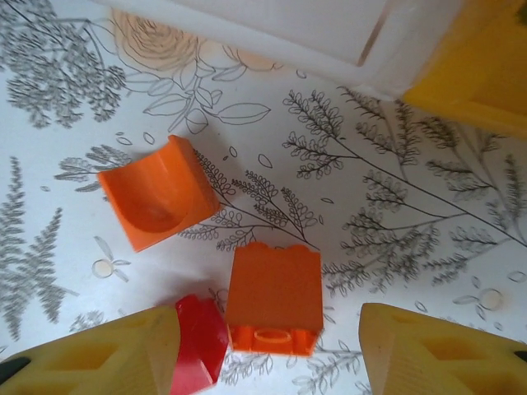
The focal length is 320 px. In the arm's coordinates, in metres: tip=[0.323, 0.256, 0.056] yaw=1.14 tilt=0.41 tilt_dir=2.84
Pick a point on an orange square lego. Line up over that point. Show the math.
Orange square lego: at (274, 297)
Going straight down, the gripper lands at: (271, 303)
Offset right in the picture ≈ 0.001 m
Offset up in the picture ≈ 0.002 m
Picture right, in the arm's axes = (cos(yaw), sin(yaw)) = (cos(1.14), sin(1.14)) = (0.418, 0.909)
Picture up, in the arm's axes = (-sin(yaw), cos(yaw)) = (-0.909, 0.418)
Move = offset right × picture right + offset up × picture up = 0.001 × (0.418, 0.909) + 0.002 × (-0.909, 0.418) = (-0.001, 0.002) m
Goal = tip + move = (0.323, 0.256) + (-0.001, 0.002) = (0.322, 0.258) m
Length of the move = √((-0.001)² + 0.002²) = 0.002 m
Lined up already (within 0.02 m)? 0.002 < 0.02, so yes
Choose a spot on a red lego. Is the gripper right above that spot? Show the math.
Red lego: at (197, 341)
Going straight down, the gripper lands at: (271, 303)
Offset right in the picture ≈ -0.027 m
Offset up in the picture ≈ -0.016 m
Picture right, in the arm's axes = (cos(yaw), sin(yaw)) = (cos(1.14), sin(1.14)) = (0.418, 0.909)
Picture up, in the arm's axes = (-sin(yaw), cos(yaw)) = (-0.909, 0.418)
Move = offset right × picture right + offset up × picture up = -0.027 × (0.418, 0.909) + (-0.016) × (-0.909, 0.418) = (0.003, -0.031) m
Goal = tip + move = (0.323, 0.256) + (0.003, -0.031) = (0.326, 0.225) m
Length of the move = √(0.003² + (-0.031)²) = 0.031 m
Lined up (within 0.02 m)? 0.031 ≥ 0.02, so no
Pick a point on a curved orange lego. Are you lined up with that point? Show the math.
Curved orange lego: at (160, 202)
Going straight down, the gripper lands at: (271, 303)
Offset right in the picture ≈ -0.042 m
Offset up in the picture ≈ 0.034 m
Picture right, in the arm's axes = (cos(yaw), sin(yaw)) = (cos(1.14), sin(1.14)) = (0.418, 0.909)
Picture up, in the arm's axes = (-sin(yaw), cos(yaw)) = (-0.909, 0.418)
Move = offset right × picture right + offset up × picture up = -0.042 × (0.418, 0.909) + 0.034 × (-0.909, 0.418) = (-0.048, -0.024) m
Goal = tip + move = (0.323, 0.256) + (-0.048, -0.024) = (0.275, 0.232) m
Length of the move = √((-0.048)² + (-0.024)²) = 0.054 m
Lined up (within 0.02 m)? 0.054 ≥ 0.02, so no
